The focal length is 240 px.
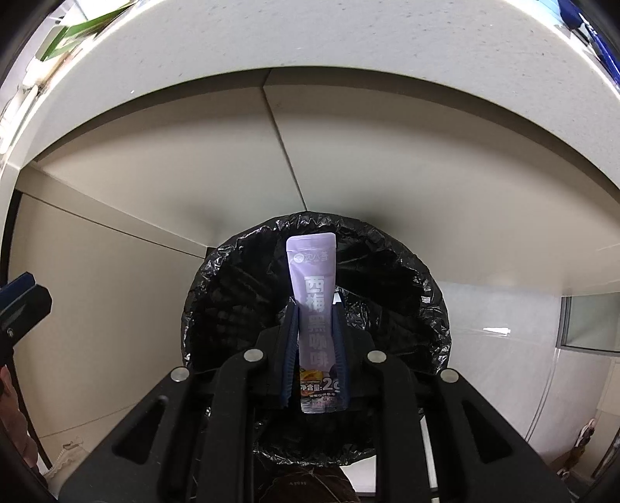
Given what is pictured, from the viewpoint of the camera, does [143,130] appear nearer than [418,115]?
No

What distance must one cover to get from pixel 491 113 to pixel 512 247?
9.10 inches

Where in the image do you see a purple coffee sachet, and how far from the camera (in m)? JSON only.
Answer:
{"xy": [312, 279], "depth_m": 0.128}

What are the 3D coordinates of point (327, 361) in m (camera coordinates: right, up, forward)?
(0.006, -0.059, 0.119)

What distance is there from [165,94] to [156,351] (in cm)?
71.4

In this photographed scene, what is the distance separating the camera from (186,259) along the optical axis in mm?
700

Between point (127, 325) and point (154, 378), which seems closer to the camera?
point (127, 325)

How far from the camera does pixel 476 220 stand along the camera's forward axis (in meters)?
0.178

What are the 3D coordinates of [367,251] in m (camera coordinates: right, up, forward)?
(0.051, 0.001, 0.230)

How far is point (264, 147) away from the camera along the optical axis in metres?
0.142

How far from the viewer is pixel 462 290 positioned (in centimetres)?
75.7

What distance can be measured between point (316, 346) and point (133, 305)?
0.580m

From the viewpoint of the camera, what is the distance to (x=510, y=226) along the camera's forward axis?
0.168 metres

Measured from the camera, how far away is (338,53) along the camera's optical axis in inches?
1.98

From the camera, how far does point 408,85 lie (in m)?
0.072

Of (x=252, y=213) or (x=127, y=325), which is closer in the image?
(x=252, y=213)

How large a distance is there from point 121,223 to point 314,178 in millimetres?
492

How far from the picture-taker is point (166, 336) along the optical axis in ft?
1.969
